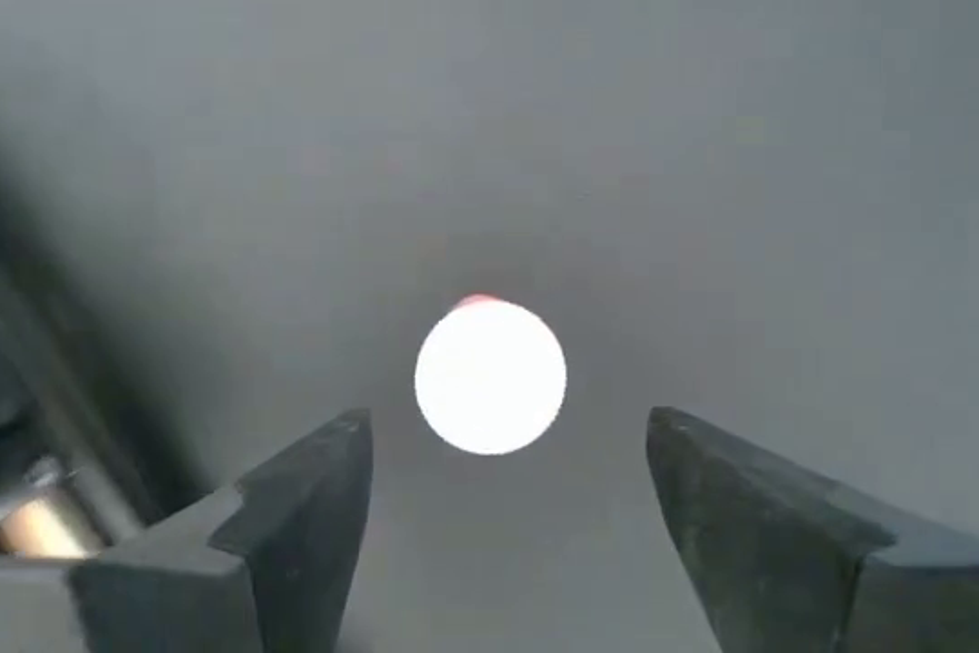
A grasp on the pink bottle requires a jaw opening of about 1.1 inches.
